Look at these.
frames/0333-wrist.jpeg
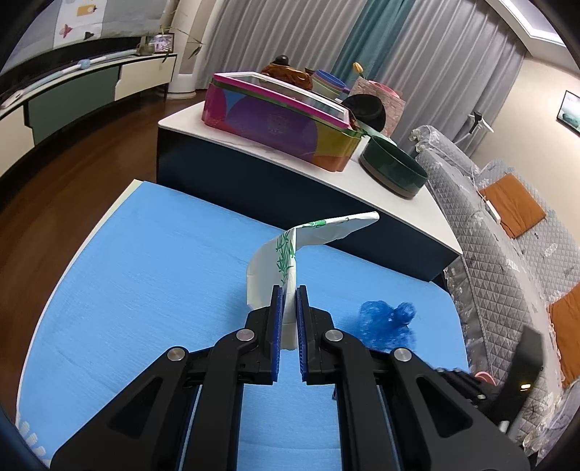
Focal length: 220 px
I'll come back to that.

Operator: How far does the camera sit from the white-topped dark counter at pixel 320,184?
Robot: Around 303 mm.
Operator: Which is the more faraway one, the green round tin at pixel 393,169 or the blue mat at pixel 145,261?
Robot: The green round tin.
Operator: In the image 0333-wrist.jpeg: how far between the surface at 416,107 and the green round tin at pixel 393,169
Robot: Around 1954 mm.
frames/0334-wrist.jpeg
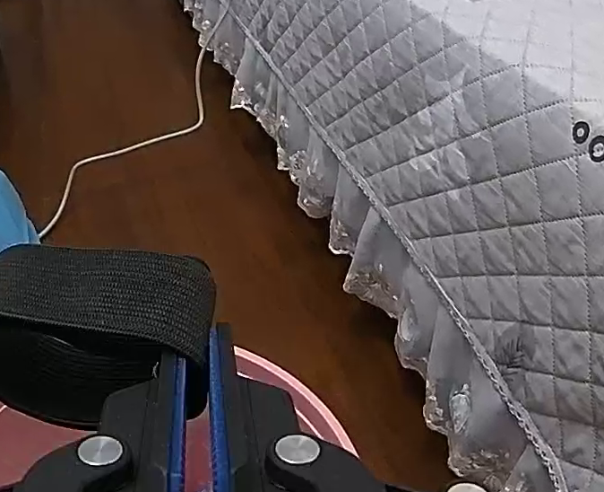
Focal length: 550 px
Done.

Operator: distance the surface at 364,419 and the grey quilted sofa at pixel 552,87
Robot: Around 429 mm.
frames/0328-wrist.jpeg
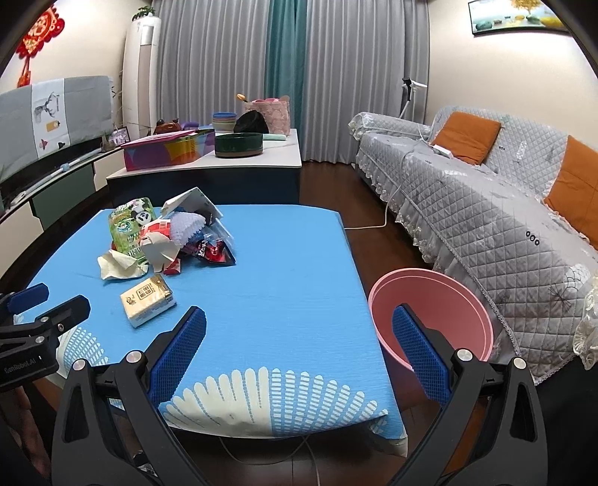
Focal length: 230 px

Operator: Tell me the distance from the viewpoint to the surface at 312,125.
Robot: Around 2090 mm.
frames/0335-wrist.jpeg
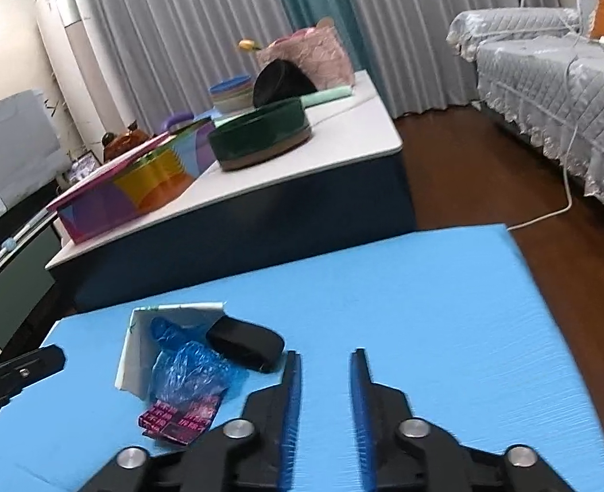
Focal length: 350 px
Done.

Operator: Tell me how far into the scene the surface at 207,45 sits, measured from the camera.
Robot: Around 1923 mm.
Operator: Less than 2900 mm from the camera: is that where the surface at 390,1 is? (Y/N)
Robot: Y.
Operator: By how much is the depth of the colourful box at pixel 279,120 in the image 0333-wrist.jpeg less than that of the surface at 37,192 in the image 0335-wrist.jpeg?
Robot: 1102 mm.
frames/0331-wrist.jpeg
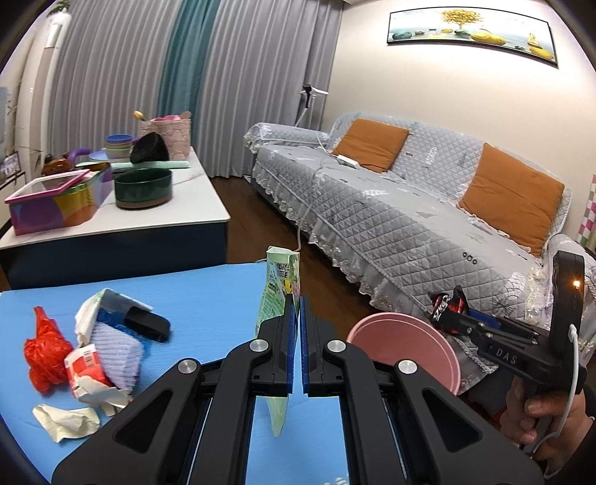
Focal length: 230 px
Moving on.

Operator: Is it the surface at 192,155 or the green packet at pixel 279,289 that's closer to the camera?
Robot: The green packet at pixel 279,289.
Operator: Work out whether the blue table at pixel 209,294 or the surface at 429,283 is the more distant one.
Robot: The surface at 429,283.
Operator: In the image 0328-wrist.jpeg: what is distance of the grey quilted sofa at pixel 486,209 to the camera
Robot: Around 483 mm.
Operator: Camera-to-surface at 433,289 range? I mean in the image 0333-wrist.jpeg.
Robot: Around 401 mm.
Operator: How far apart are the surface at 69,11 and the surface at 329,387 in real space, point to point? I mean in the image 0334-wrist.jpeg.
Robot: Around 1543 mm.
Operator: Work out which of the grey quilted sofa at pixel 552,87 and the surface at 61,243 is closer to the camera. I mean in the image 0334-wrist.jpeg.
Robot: The grey quilted sofa at pixel 552,87.
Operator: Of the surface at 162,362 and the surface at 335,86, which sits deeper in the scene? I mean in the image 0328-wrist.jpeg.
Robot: The surface at 335,86.
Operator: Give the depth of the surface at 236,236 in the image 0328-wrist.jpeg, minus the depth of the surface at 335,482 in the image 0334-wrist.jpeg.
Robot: 353 mm.
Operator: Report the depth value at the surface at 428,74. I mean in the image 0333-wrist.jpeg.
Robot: Around 1348 mm.
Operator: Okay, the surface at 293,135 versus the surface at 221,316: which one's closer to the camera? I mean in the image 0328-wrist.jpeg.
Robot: The surface at 221,316.
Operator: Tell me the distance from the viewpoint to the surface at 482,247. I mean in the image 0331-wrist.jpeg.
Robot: Around 520 mm.
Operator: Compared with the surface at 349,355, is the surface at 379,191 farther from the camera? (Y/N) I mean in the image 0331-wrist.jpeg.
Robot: Y.
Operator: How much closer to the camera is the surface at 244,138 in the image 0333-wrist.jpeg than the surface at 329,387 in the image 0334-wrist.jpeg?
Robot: 350 mm.
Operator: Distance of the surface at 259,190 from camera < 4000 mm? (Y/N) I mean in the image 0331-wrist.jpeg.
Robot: Y.
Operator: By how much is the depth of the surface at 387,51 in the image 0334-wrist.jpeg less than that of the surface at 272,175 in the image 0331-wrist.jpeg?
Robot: 957 mm.
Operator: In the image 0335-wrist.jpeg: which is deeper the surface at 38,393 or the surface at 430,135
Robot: The surface at 430,135.
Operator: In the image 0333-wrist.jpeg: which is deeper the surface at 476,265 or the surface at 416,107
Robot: The surface at 416,107.
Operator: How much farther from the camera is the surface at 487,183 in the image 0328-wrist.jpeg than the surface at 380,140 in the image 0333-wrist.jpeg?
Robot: 207 mm.
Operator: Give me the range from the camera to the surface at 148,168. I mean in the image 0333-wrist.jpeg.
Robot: Around 832 mm.
